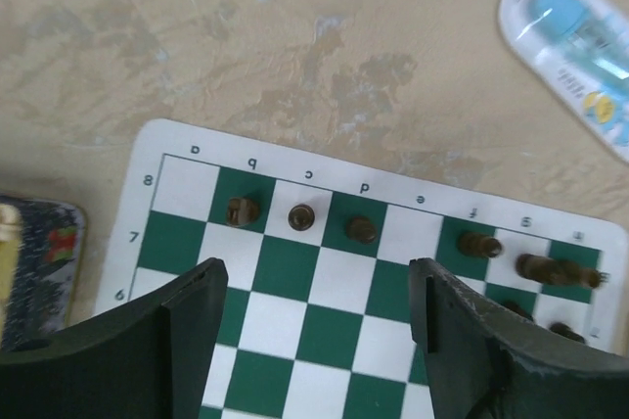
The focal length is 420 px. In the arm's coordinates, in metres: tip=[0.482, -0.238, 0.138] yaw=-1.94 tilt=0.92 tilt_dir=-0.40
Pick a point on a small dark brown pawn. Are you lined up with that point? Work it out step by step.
Small dark brown pawn: pixel (302, 214)
Where the gripper would land, going straight down: (324, 252)
Gap right in the image: about -0.013 m
Gap up in the image: about 0.024 m
Image right, in the arm's axes = (cos(yaw), sin(yaw)) = (cos(-1.94), sin(-1.94)) = (-0.361, -0.933)
Image up, in the arm's axes = (-sin(yaw), cos(yaw)) = (0.933, -0.361)
Move = gap right * image right + gap up * image up = -0.013 * (-0.361, -0.933) + 0.024 * (0.933, -0.361) = (0.027, 0.003) m
Target = tip + move = (0.482, -0.238) + (0.027, 0.003) = (0.509, -0.235) m
Distance to move = sqrt(0.027^2 + 0.003^2) = 0.027 m
Lined up (within 0.02 m)? 0.027 >= 0.02, so no
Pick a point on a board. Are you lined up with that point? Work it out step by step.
Board: pixel (316, 359)
Where the gripper would land, going straight down: (324, 252)
Gap right in the image: about -0.005 m
Gap up in the image: about -0.068 m
Image right, in the arm's axes = (cos(yaw), sin(yaw)) = (cos(-1.94), sin(-1.94)) = (-0.361, -0.933)
Image up, in the arm's axes = (-sin(yaw), cos(yaw)) = (0.933, -0.361)
Move = gap right * image right + gap up * image up = -0.005 * (-0.361, -0.933) + (-0.068) * (0.933, -0.361) = (-0.062, 0.029) m
Target = tip + move = (0.482, -0.238) + (-0.062, 0.029) = (0.420, -0.209) m
Distance to move = sqrt((-0.062)^2 + 0.029^2) = 0.068 m
Lined up (within 0.02 m)? 0.068 >= 0.02, so no
